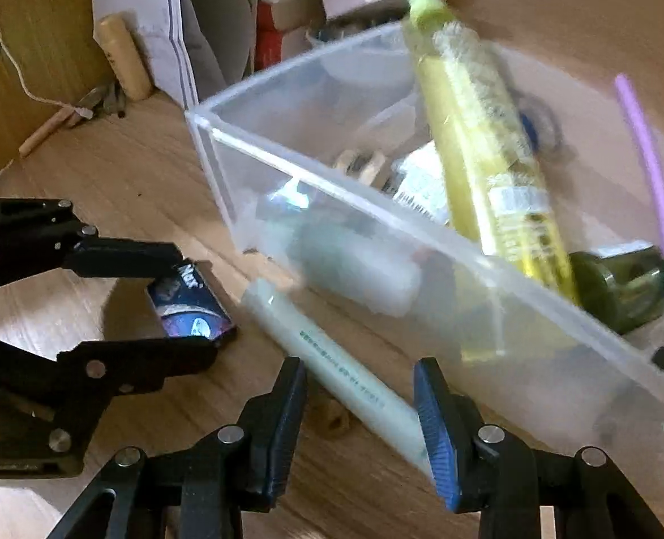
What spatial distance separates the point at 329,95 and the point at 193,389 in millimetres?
142

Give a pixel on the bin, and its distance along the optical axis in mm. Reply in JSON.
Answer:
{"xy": [477, 257], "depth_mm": 69}

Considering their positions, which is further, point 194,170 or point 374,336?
point 194,170

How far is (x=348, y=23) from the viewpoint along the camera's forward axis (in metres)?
0.210

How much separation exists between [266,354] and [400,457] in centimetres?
6.6

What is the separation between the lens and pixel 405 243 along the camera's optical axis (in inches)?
3.17

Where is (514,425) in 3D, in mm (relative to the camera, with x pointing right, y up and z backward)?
(70, -60, -112)

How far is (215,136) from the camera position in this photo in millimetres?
104

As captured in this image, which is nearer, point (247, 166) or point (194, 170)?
point (247, 166)

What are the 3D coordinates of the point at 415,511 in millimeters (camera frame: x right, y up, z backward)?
(28, -85, -99)

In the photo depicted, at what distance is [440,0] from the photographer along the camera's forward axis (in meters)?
0.147

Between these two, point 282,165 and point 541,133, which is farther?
point 541,133

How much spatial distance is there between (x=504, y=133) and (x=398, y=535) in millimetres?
152

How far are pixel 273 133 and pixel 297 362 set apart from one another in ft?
0.297

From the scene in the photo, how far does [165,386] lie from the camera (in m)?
0.130

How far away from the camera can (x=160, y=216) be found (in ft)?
0.618

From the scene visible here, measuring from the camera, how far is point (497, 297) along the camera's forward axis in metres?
0.070

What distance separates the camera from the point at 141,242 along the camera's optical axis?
0.143 meters
